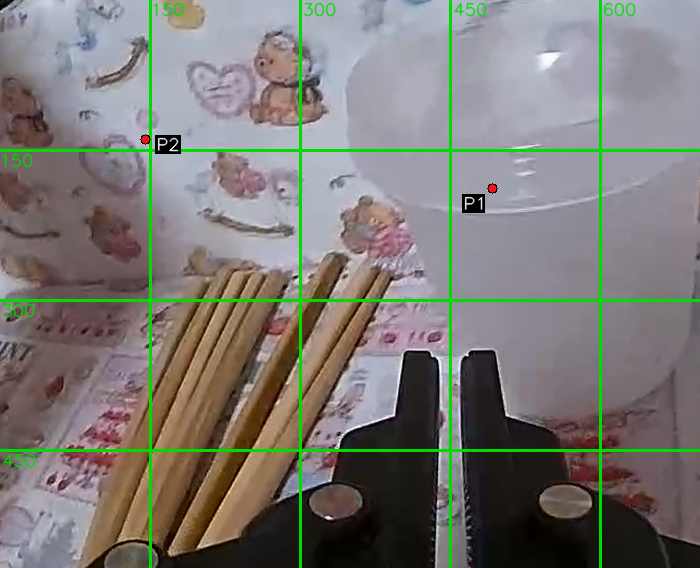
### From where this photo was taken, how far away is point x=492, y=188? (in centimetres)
13.3 cm.

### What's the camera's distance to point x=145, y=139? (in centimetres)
26.9 cm.

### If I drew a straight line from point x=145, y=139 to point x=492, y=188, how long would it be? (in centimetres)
18.4 cm.

